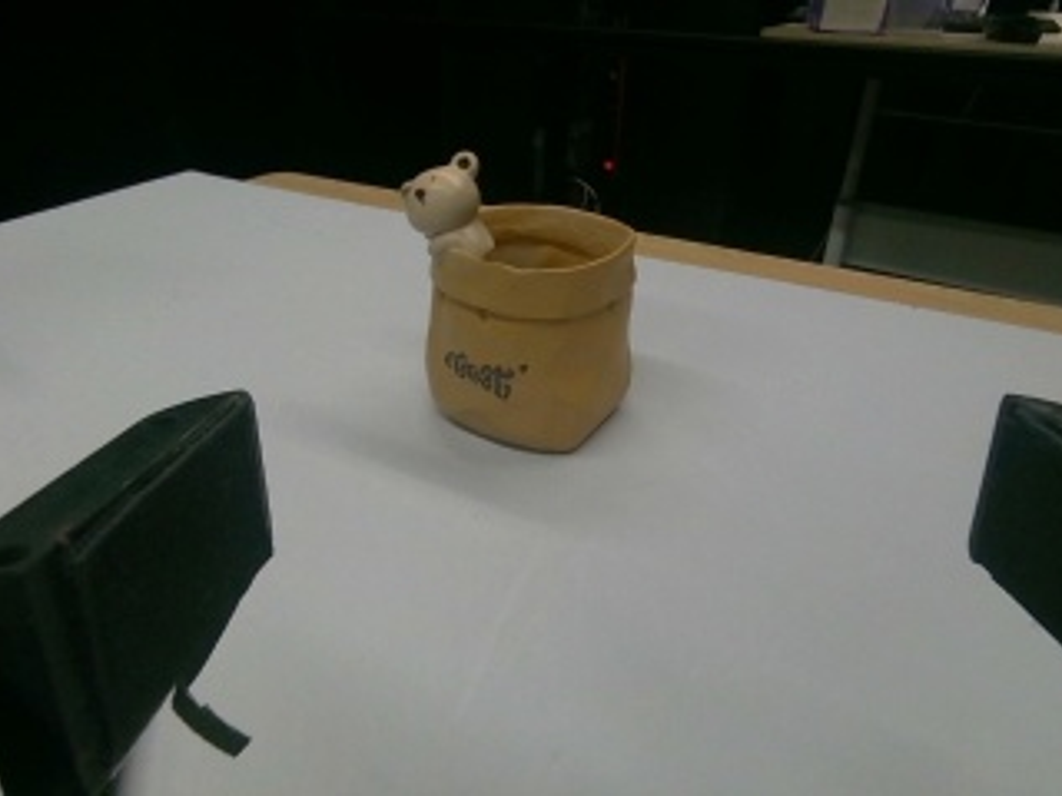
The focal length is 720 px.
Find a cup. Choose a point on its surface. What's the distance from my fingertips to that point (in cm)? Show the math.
Where the fingertips would meet: at (615, 440), depth ≈ 11.2 cm
Cup: at (532, 333), depth ≈ 25.3 cm
Ahead = object depth - fingertip depth = 25.3 - 11.2 = 14.1 cm
Right of the fingertips ≈ -1.8 cm
Down from the fingertips ≈ -2.9 cm
Total distance = sqrt(ahead^2 + right^2 + down^2) = sqrt(14.1^2 + (-1.8)^2 + (-2.9)^2) = 14.5 cm
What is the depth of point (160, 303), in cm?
40.4
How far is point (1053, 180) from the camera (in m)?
1.398
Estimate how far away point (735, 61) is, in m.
1.065
